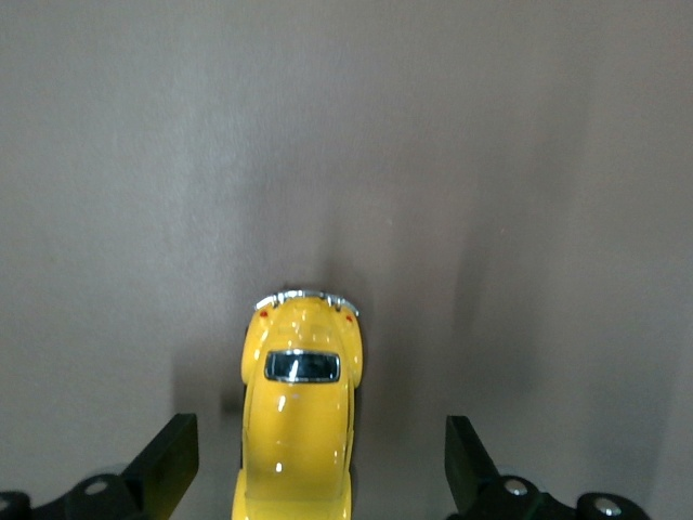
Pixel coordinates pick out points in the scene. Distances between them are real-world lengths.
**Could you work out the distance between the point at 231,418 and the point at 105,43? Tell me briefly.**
Just about 14.4 cm.

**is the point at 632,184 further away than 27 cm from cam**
no

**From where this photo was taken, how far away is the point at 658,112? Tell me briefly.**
Somewhere near 16.6 cm.

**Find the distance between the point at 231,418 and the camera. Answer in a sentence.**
It's about 16.5 cm away.

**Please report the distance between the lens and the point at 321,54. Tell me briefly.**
About 15.1 cm from the camera.

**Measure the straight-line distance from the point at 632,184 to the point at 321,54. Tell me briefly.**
About 13.3 cm, straight-line.

